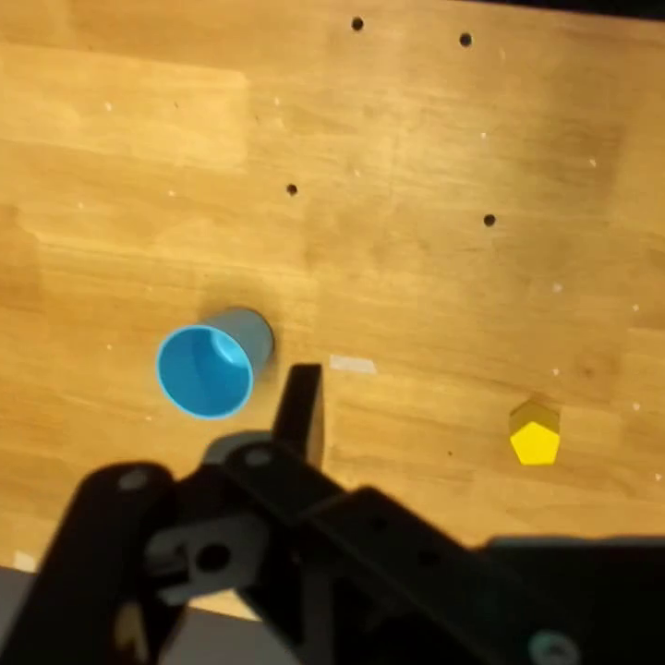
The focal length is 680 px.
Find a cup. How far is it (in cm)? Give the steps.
Position in the image: (213, 354)
Opposite edges: (162, 389), (272, 345)
Apparent span = √((272 − 162)² + (389 − 345)²) = 118 px
Actual span ≈ 9.4 cm
Distance = focal length × actual span ÷ apparent span = 680 × 9.4 ÷ 118 = 54.2 cm
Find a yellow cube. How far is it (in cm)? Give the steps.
Position in the image: (533, 418)
Opposite edges: (534, 401), (534, 465)
Apparent span = 465 − 401 = 64 px
Actual span ≈ 5.2 cm
Distance = focal length × actual span ÷ apparent span = 680 × 5.2 ÷ 64 = 55.2 cm
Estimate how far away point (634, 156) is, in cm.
47.9
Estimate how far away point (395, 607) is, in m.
0.080
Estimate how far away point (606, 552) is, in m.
0.094
